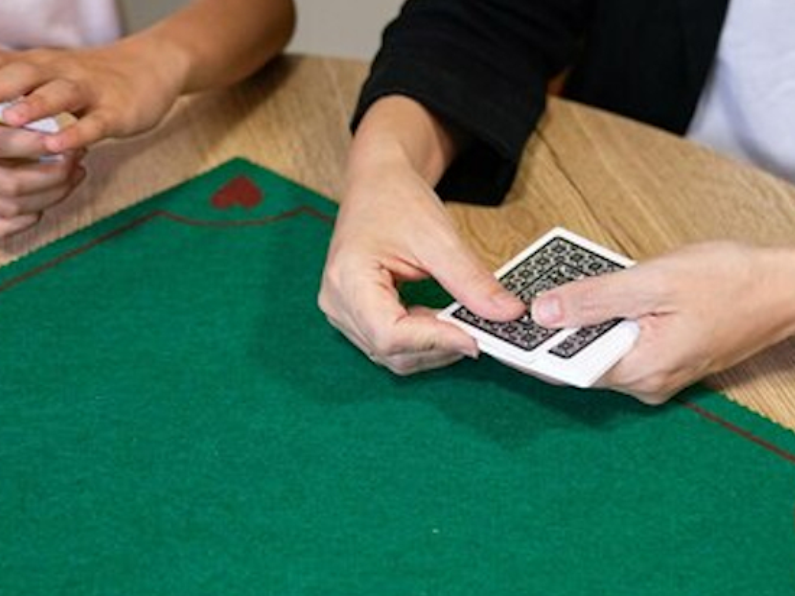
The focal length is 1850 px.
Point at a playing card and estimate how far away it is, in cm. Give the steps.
Position in the image: (552, 342)
Endpoints: (510, 365), (603, 246)
Size in pixels = √((603 - 510)² + (365 - 246)²) = 151 px
Physical size ≈ 6.0 cm
Distance from the camera = focal length · physical size / size in pixels = 1850 · 6.0 / 151 = 73.5 cm
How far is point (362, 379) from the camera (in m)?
0.768
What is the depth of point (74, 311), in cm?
80.8
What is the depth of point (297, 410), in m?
0.751
